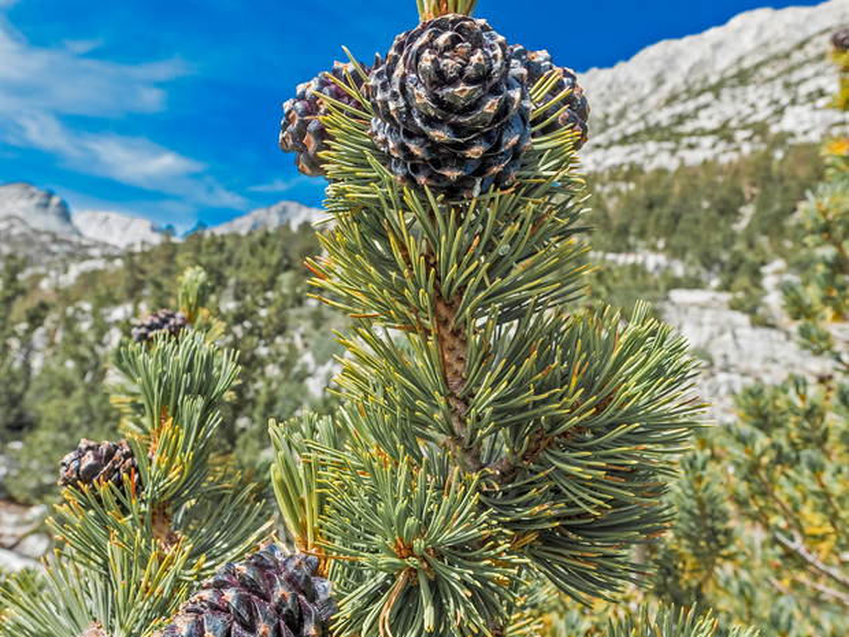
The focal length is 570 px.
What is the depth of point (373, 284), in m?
0.190
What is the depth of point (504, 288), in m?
0.190
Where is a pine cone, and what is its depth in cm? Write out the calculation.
Position in the image: (451, 107)
Endpoints: (433, 19), (471, 196)
Apparent size = √((471 − 433)² + (196 − 19)²) = 181 px
Actual size ≈ 6.0 cm
Distance from the camera = focal length × actual size ÷ apparent size = 570 × 6.0 ÷ 181 = 18.9 cm
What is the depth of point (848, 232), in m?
0.233
